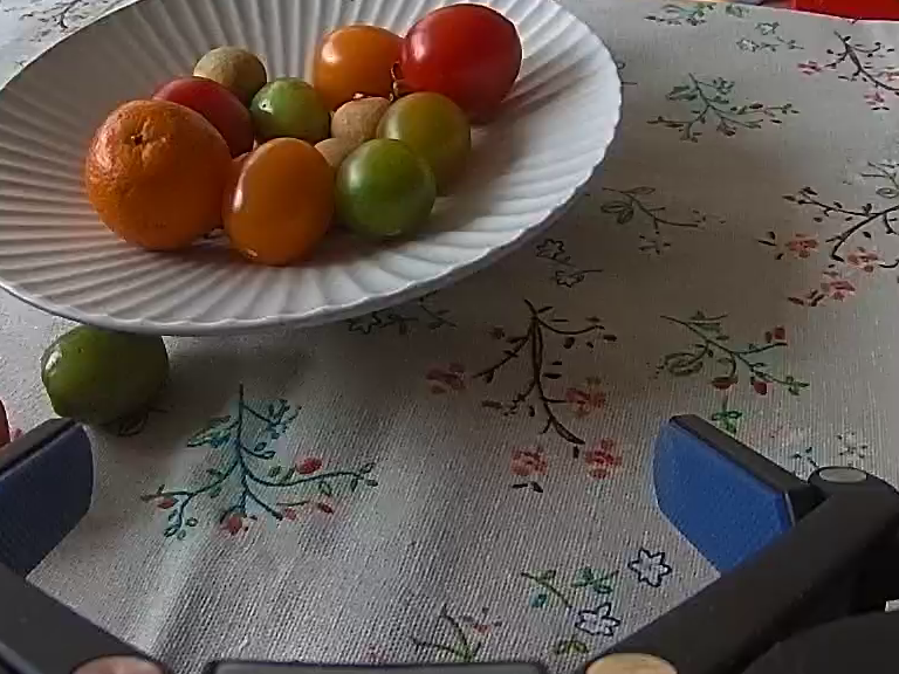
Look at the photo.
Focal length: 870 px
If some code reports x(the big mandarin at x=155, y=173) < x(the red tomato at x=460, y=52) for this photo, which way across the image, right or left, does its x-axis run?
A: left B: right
B: right
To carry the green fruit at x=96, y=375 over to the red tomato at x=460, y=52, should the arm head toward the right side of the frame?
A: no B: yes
B: yes
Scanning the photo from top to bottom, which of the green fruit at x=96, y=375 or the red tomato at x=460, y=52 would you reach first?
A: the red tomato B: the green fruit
A: the red tomato
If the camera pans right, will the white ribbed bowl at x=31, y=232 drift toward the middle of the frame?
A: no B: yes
A: no
